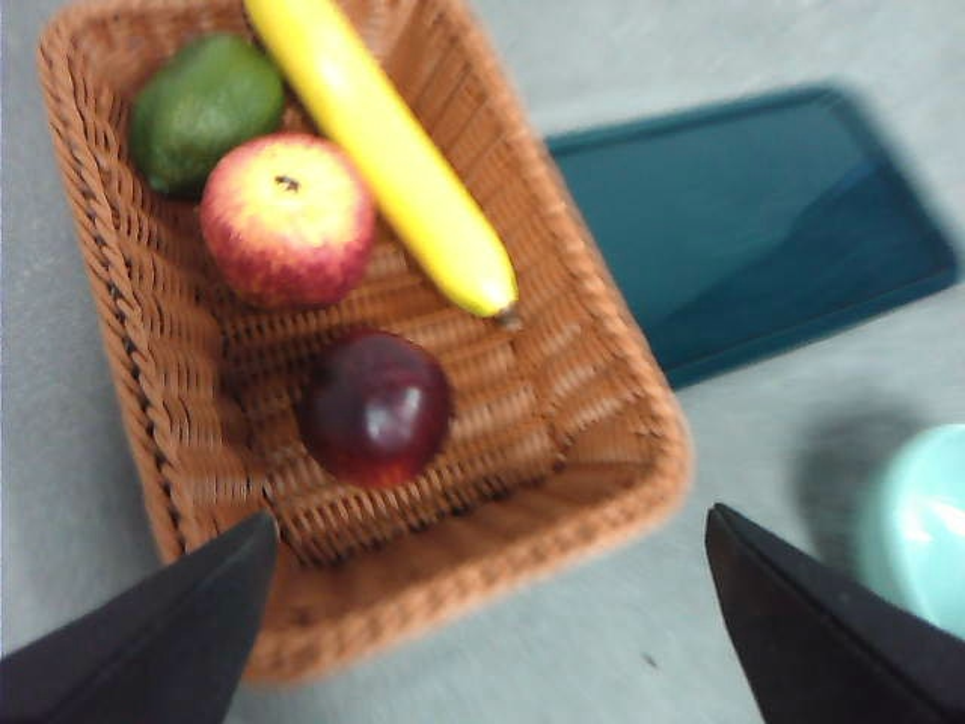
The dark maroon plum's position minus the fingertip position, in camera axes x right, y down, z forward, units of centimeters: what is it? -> -4.5, -1.2, 12.4
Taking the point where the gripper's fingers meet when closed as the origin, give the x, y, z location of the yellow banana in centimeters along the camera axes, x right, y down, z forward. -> -6.4, -14.6, 18.4
